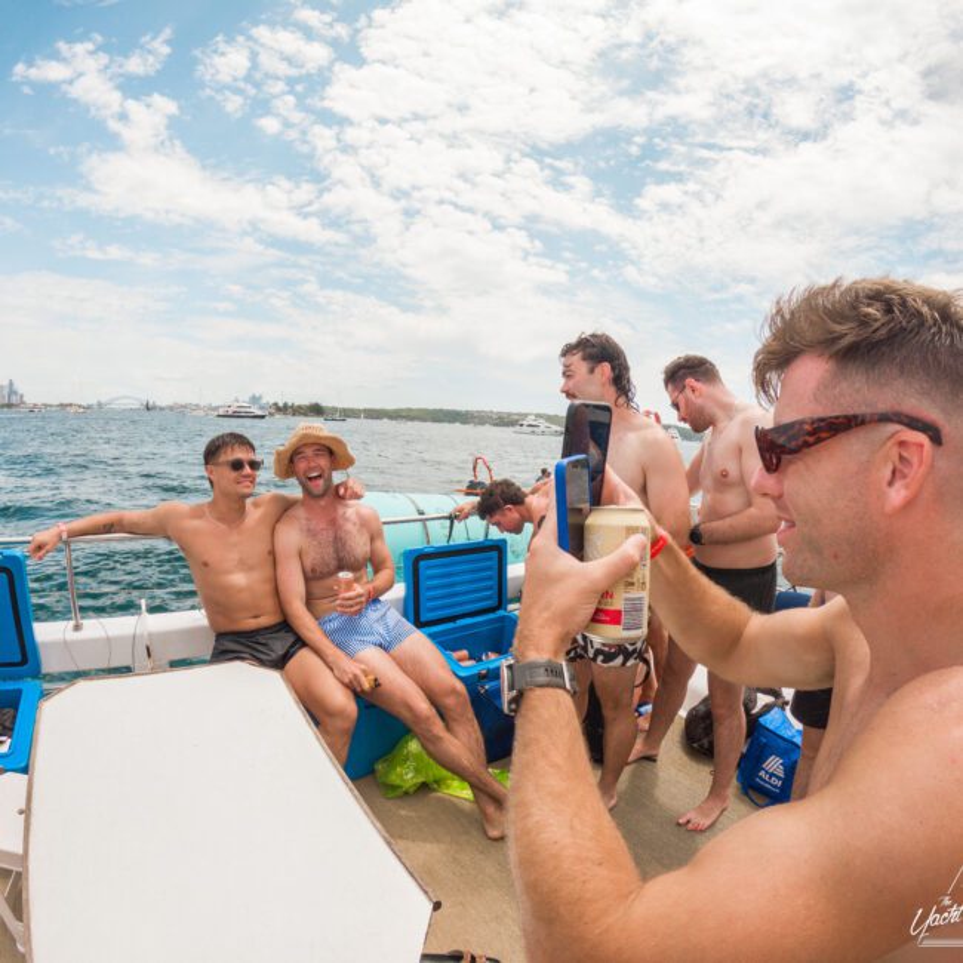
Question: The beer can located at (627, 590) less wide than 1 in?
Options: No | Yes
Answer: No

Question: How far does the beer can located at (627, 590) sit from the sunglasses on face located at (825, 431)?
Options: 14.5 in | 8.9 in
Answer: 8.9 in

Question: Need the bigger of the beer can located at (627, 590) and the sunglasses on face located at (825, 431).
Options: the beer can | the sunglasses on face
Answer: the sunglasses on face

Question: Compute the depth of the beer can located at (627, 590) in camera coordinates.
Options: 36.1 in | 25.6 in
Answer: 25.6 in

